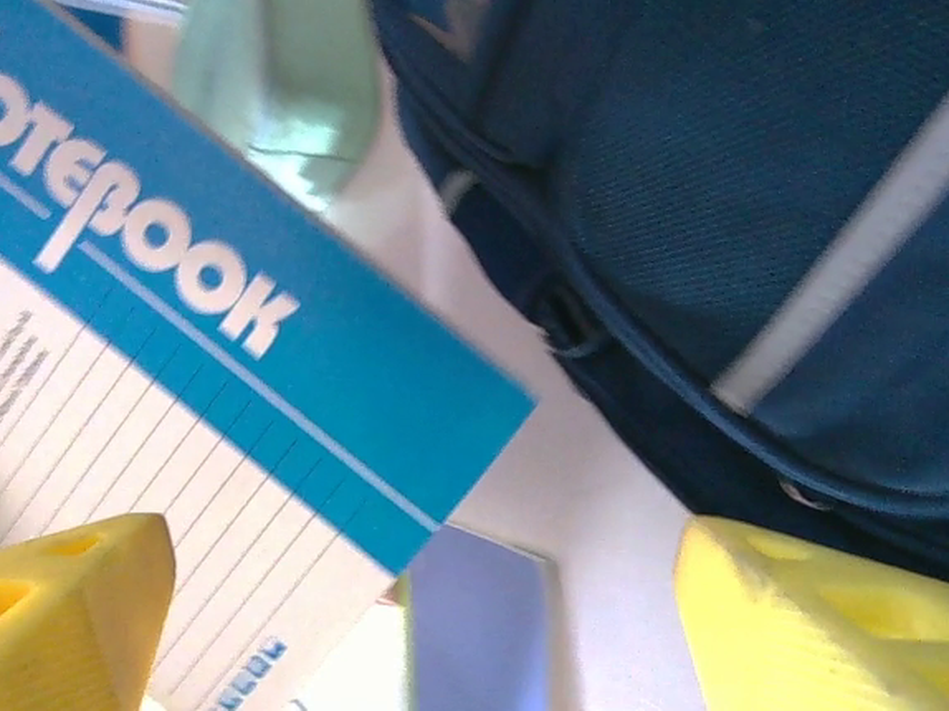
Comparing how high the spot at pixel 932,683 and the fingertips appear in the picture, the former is lower.
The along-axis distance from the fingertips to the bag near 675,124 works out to 12.0 centimetres.
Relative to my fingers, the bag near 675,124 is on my right.
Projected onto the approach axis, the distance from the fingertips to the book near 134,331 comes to 7.8 centimetres.
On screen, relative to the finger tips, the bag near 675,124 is higher.
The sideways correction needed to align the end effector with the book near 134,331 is 7.5 centimetres left.
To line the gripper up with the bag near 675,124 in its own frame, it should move 7.1 centimetres right and 3.8 centimetres up.
